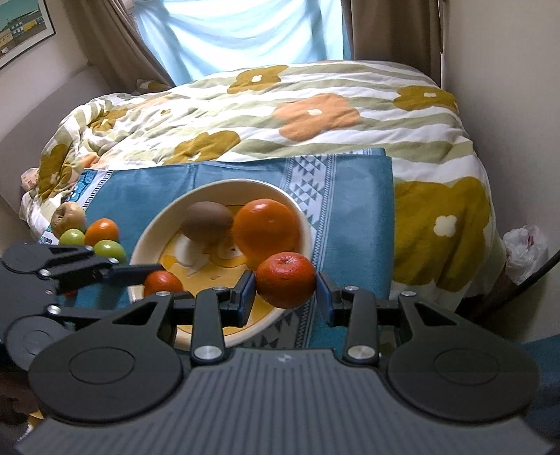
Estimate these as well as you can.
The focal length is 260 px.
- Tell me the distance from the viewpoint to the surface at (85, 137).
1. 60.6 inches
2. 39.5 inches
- 2
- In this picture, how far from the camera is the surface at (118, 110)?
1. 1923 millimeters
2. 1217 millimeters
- 2
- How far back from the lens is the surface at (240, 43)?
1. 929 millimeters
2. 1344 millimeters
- 2
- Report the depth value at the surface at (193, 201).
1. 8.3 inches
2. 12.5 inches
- 2
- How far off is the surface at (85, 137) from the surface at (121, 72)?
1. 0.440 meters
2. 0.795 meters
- 2
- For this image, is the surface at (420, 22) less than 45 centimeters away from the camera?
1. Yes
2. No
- 2
